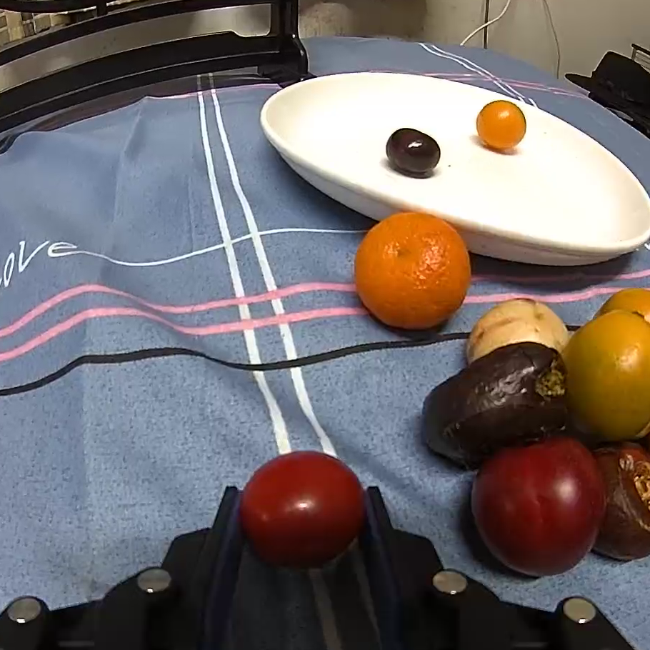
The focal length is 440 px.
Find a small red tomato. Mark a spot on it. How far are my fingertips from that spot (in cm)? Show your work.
Where the fingertips would meet: pixel (298, 500), depth ≈ 13.1 cm
Small red tomato: pixel (293, 527), depth ≈ 10.0 cm
Ahead = object depth - fingertip depth = 10.0 - 13.1 = -3.1 cm
Right of the fingertips ≈ -0.1 cm
Down from the fingertips ≈ -0.2 cm
Total distance = √(ahead² + right² + down²) = √((-3.1)² + (-0.1)² + (-0.2)²) = 3.1 cm
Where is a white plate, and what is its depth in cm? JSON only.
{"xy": [551, 220], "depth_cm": 21.4}
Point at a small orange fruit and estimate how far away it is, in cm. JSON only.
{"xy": [501, 125], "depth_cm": 24.3}
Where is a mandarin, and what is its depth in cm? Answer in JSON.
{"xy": [413, 270], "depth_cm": 14.5}
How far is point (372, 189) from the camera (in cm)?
16.5
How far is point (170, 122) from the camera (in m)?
0.299
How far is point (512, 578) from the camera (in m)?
0.111
